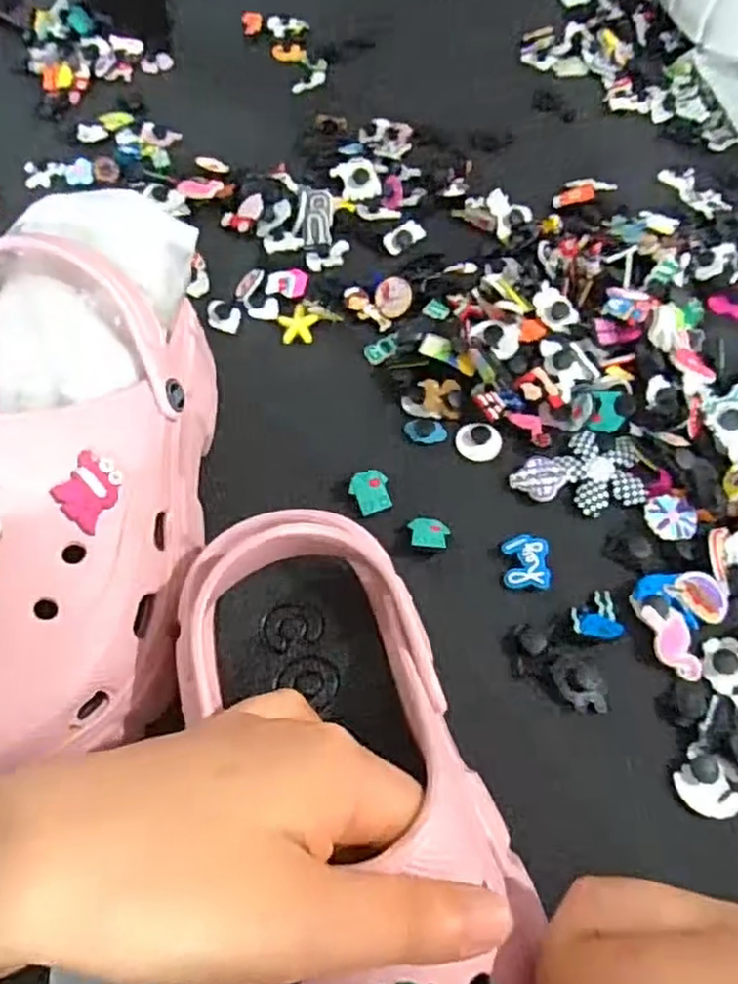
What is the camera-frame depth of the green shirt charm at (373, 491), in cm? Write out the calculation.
Edges: (363, 471), (377, 514)
Physical size across the line of sight ~ 2.4 cm
Size in pixels = sqrt((377 - 363)**2 + (514 - 471)**2) = 45 px
Focal length ~ 680 px
Depth = focal length * physical size / size in pixels = 680 * 2.4 / 45 = 36.3 cm
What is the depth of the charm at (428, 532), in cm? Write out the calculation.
Edges: (408, 531), (450, 532)
Physical size across the line of sight ~ 2.1 cm
Size in pixels = sqrt((450 - 408)**2 + (532 - 531)**2) = 42 px
Depth = focal length * physical size / size in pixels = 680 * 2.1 / 42 = 34.0 cm
